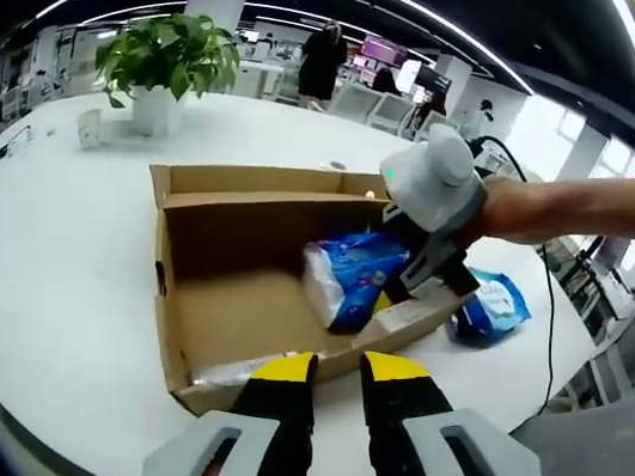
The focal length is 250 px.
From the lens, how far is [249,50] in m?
4.088

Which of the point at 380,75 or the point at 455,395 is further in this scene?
the point at 380,75

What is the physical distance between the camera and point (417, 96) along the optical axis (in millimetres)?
3353

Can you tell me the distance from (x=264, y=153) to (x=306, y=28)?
6564 millimetres

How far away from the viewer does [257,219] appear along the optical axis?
0.253 meters

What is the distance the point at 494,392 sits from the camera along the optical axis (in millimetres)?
215

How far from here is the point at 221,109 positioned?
739 mm

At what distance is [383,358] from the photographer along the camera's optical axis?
0.318 ft

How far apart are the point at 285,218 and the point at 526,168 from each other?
576.8 centimetres

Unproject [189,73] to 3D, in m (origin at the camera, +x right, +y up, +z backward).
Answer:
(-0.272, 0.335, -0.389)

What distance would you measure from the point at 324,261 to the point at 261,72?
308.0 centimetres

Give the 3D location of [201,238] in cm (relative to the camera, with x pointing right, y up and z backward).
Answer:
(-11.6, 0.0, -23.5)

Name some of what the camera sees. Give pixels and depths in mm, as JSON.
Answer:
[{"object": "shoe box", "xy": [231, 299], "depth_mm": 246}]

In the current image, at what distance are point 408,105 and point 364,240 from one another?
2669mm

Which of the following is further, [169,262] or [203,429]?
[169,262]

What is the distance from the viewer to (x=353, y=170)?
0.592m

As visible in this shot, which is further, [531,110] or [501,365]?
[531,110]

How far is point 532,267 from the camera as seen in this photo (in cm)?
51.5
